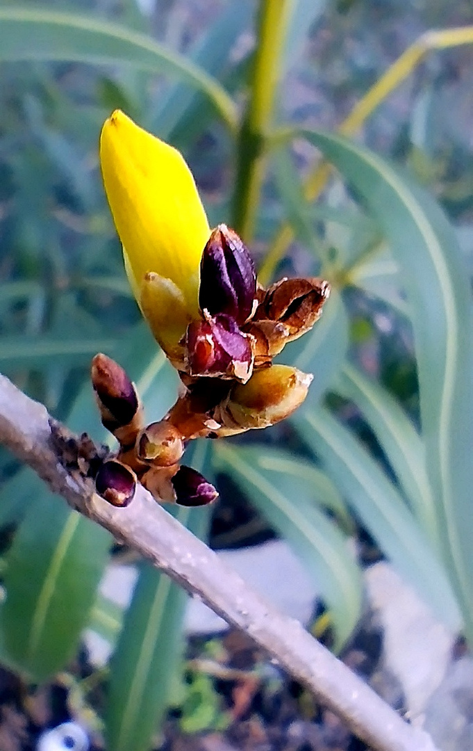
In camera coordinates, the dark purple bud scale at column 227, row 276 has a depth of 0.07 m.
